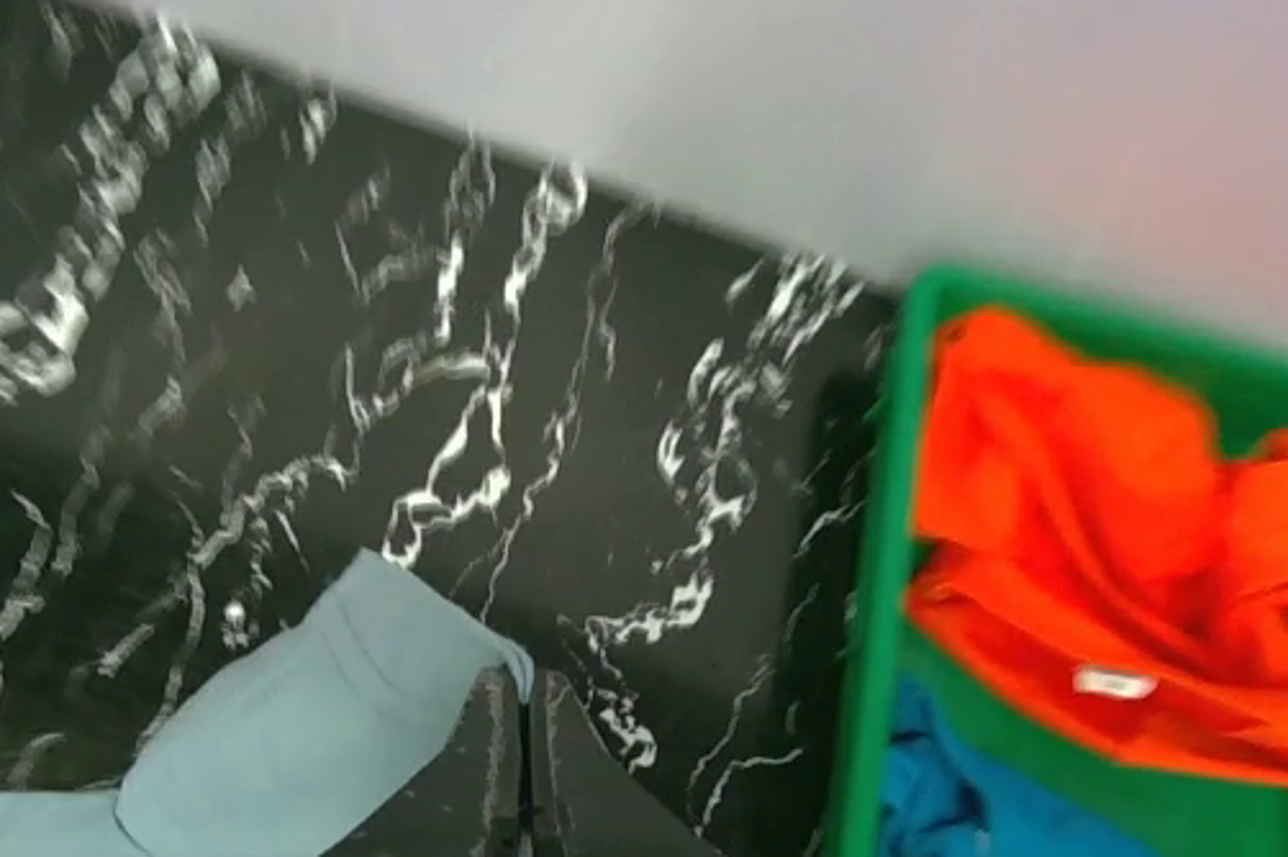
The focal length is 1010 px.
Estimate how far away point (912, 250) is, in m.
0.504
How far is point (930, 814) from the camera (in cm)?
41.0
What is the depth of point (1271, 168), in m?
0.394
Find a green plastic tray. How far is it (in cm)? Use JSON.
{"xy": [1263, 848], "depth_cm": 46.3}
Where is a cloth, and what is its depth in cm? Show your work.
Position in the image: (1137, 583)
Opposite edges: (1114, 757), (1166, 383)
Size in pixels = √((1166 - 1114)² + (757 - 383)²) = 378 px
Actual size ≈ 16.6 cm
Distance = focal length × actual size / size in pixels = 1010 × 16.6 / 378 = 44.4 cm
